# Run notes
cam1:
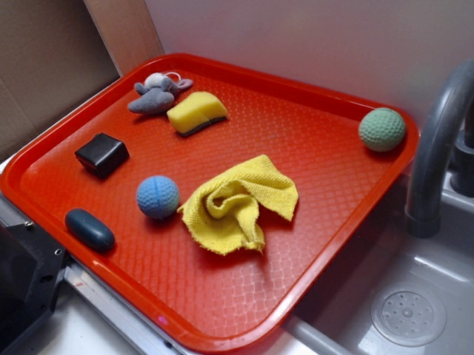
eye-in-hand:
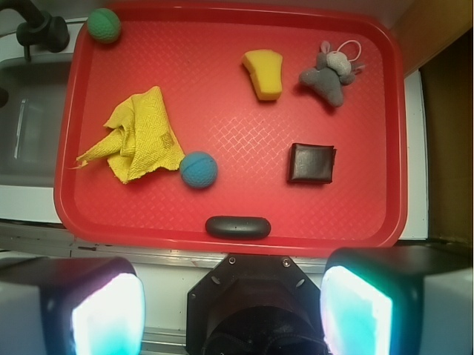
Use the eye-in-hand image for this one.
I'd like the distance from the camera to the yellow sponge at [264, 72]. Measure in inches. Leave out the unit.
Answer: 11.2
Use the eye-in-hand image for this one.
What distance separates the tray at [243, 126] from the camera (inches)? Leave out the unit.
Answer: 11.5
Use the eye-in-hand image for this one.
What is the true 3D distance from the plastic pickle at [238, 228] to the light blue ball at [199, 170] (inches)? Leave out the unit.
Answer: 2.9
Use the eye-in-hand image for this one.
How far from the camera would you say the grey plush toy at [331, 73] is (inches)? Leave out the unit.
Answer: 11.2
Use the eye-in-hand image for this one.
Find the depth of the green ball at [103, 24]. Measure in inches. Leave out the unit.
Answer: 11.0
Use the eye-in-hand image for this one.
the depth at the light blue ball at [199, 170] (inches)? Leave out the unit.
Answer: 10.0
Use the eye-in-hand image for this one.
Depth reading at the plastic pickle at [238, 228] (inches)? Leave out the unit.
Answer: 10.3
